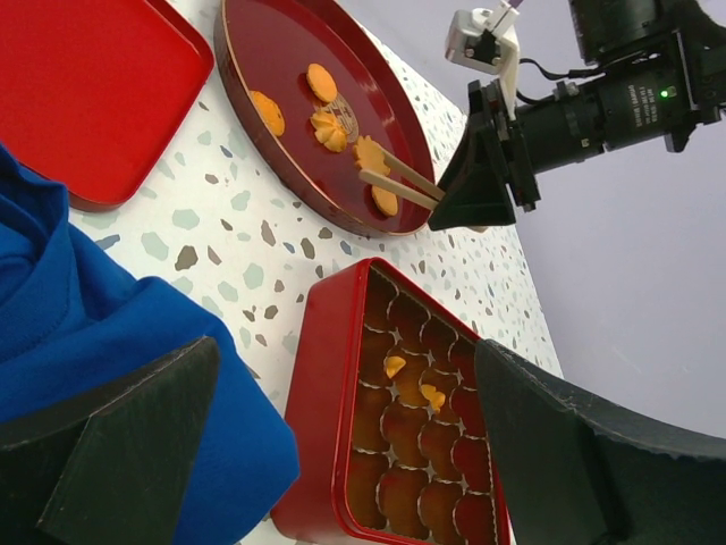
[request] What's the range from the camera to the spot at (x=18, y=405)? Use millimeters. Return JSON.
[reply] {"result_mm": 130}
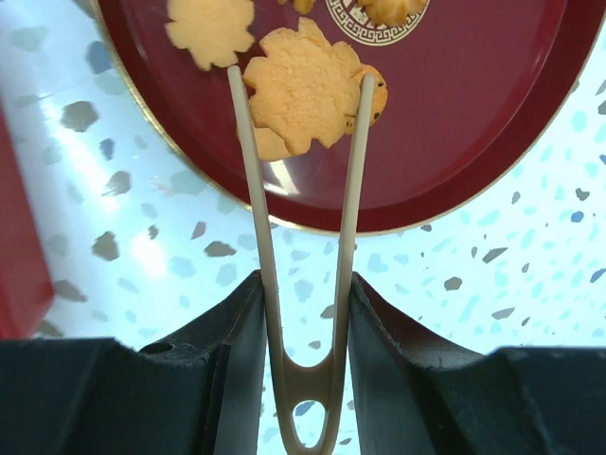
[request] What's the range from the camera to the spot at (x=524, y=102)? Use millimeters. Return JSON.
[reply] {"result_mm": 268}
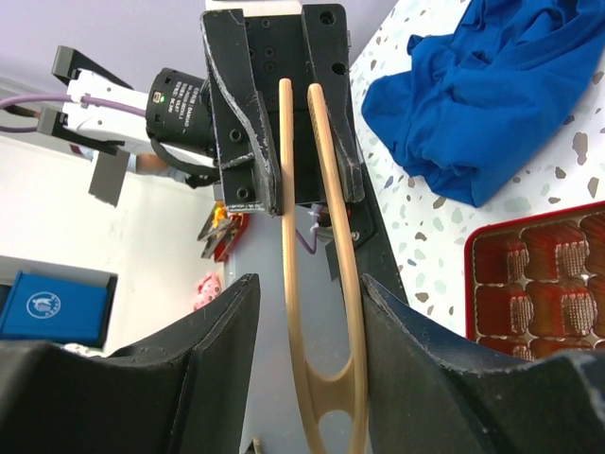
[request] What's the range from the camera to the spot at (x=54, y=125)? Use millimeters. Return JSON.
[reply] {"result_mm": 381}
